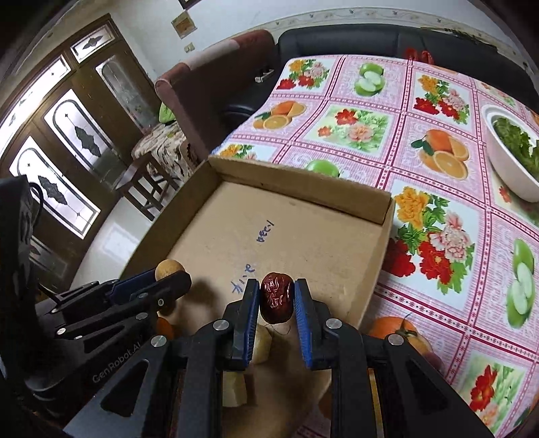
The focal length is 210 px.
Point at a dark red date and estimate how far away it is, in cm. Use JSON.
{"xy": [276, 298], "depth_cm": 11.2}
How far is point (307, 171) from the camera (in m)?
0.165
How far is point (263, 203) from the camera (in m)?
0.208
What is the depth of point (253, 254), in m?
0.180
